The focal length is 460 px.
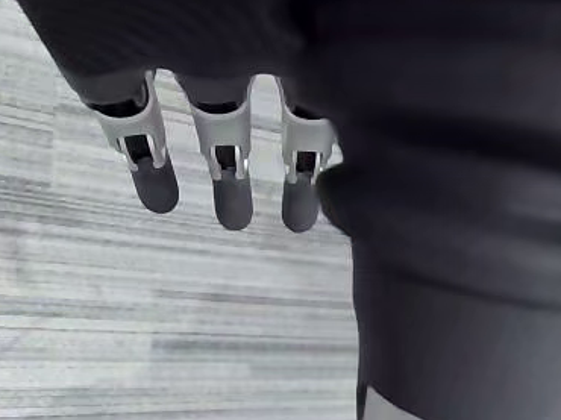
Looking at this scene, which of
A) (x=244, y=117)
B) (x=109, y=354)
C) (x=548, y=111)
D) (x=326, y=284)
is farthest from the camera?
(x=326, y=284)

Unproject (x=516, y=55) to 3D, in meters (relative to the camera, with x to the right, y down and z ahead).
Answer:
(0.024, -0.015, 0.047)

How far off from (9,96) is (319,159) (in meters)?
0.622

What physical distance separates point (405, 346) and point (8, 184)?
65.7 centimetres

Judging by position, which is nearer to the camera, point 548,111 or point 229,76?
point 548,111

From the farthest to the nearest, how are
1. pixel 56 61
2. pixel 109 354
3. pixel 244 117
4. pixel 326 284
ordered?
pixel 326 284 > pixel 109 354 > pixel 244 117 > pixel 56 61

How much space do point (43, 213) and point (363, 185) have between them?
2.082 feet

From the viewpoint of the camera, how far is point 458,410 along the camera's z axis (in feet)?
0.192

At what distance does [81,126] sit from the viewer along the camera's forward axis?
26.56 inches

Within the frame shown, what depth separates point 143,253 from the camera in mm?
641

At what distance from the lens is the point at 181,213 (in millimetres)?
683

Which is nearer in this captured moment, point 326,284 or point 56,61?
point 56,61

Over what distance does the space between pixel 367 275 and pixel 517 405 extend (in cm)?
2.7

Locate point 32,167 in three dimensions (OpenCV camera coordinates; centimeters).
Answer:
(-31.3, -4.9, 63.1)

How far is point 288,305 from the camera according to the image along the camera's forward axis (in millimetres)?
696

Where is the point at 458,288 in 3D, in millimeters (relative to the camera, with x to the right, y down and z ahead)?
(22, 10, 55)

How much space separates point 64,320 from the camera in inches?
22.68

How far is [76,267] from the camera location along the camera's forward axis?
60.4 centimetres

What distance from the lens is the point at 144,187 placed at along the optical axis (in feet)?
0.595

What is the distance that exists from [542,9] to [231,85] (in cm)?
9.0

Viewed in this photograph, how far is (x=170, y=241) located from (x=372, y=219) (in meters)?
0.626

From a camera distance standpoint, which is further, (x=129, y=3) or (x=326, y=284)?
(x=326, y=284)

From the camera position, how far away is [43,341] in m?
0.560
